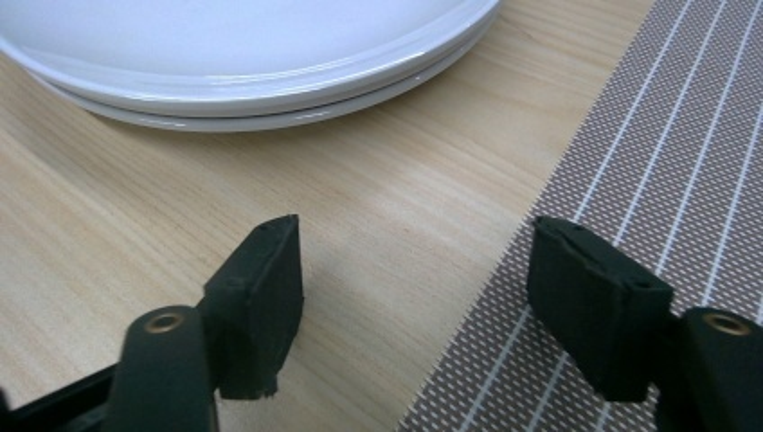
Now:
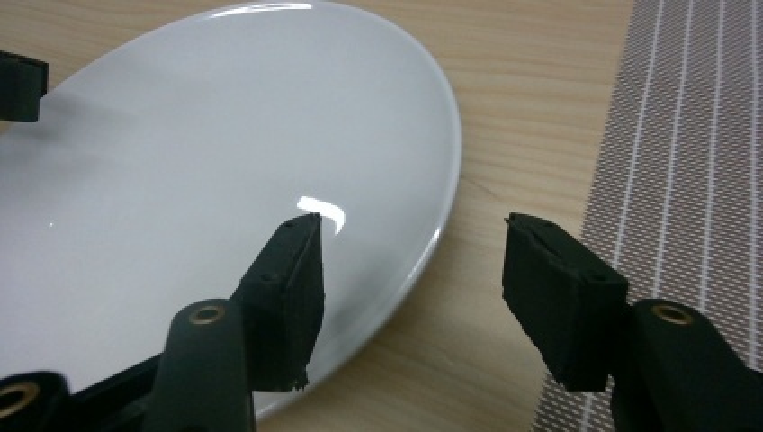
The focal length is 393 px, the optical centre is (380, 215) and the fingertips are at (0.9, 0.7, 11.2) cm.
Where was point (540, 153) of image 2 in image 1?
[584, 19]
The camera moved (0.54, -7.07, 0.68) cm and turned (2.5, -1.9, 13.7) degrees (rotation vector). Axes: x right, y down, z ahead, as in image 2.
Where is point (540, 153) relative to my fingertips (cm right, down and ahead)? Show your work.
In image 1: (584, 19)
Lens distortion: small
Without the rotation = (584, 19) rotated by (-2.5, 1.9, -13.7) degrees = (546, -7)
Disparity in y = -7 − 153 = -160 px
Pixels from centre = -7 − 215 = -222 px
Depth = (focal length × move down − pixels from centre × move ahead) / disparity = (393 × (-7.07) − (-222) × 0.68) / (-160) = (-2778.51 − (-150.96)) / (-160) = -2627.55 / (-160) = 16.4 cm
Right of the camera = (x − centre x) × depth / focal length = (540 − 380) × 16.4 / 393 = 6.7 cm
Down from the camera = (y − centre y) × depth / focal length = (153 − 215) × 16.4 / 393 = -2.6 cm
Offset = (right, down, depth) − fingertips = (6.7, -2.6, 16.4) − (0.9, 0.7, 11.2) = (5.8, -3.3, 5.2) cm
Between the fingers? no
